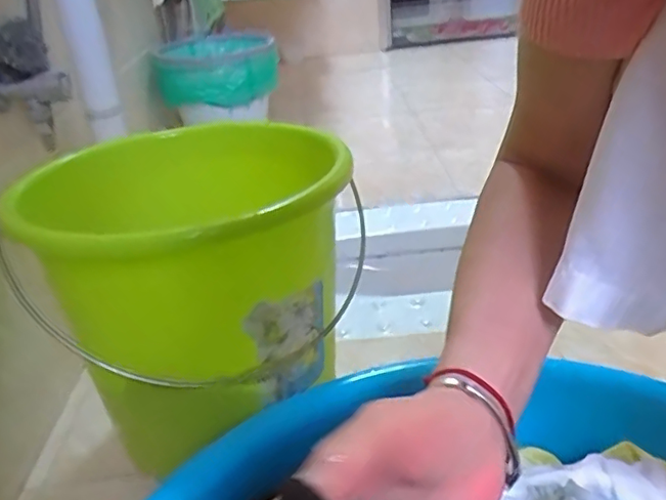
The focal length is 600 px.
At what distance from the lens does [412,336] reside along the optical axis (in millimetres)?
845

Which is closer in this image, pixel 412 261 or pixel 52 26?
pixel 52 26

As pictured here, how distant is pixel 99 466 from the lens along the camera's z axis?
0.639m

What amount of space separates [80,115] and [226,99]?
47.9cm

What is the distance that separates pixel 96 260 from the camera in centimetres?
44.0

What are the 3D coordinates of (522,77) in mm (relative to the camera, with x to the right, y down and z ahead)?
(115, -105, 365)

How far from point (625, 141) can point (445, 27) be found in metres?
2.655

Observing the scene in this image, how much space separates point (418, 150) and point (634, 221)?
1145 millimetres

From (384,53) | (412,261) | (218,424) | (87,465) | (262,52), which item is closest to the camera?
(218,424)

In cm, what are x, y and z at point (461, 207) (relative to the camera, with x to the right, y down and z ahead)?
(25.0, -8.2, 116.8)

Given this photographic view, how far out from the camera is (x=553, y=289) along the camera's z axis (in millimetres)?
322

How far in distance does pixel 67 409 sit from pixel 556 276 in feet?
2.071

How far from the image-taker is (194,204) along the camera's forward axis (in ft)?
2.750

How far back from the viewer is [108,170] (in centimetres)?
66.7

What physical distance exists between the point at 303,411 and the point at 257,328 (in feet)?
0.298

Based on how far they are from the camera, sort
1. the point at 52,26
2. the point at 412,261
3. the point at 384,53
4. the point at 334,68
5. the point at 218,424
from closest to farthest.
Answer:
1. the point at 218,424
2. the point at 52,26
3. the point at 412,261
4. the point at 334,68
5. the point at 384,53

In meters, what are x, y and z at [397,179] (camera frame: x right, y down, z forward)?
(0.144, -0.156, 1.343)

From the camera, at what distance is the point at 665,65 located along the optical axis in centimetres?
27.0

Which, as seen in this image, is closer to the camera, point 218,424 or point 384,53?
point 218,424

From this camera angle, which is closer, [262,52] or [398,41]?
[262,52]

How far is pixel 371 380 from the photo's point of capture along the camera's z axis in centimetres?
47.6

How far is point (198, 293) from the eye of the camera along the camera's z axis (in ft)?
1.588

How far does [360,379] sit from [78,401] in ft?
1.458
